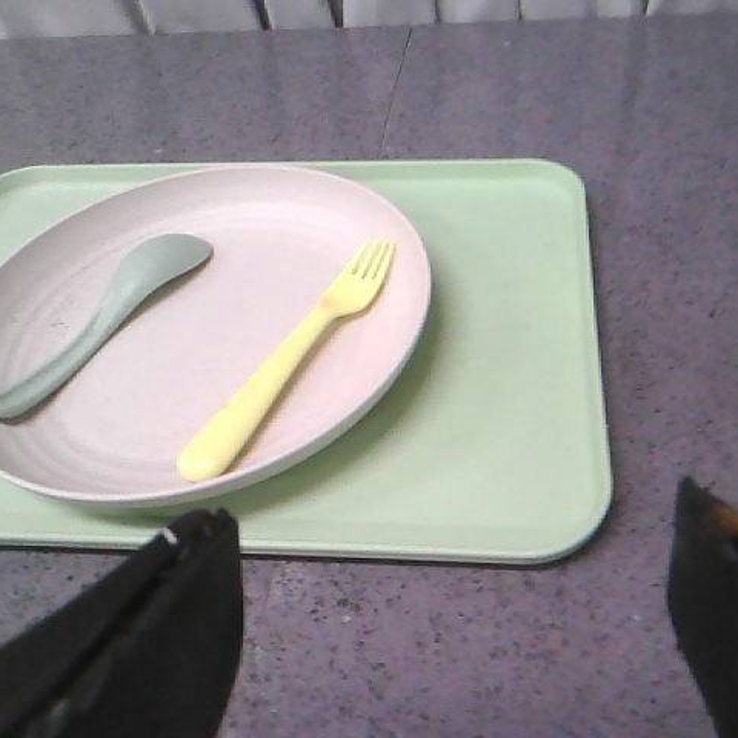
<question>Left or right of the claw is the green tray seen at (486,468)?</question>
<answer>right</answer>
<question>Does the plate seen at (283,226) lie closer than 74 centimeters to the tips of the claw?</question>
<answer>yes</answer>
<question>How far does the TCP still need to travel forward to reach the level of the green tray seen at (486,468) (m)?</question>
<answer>0.176</answer>
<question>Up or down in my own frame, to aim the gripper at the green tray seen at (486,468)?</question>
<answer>down</answer>
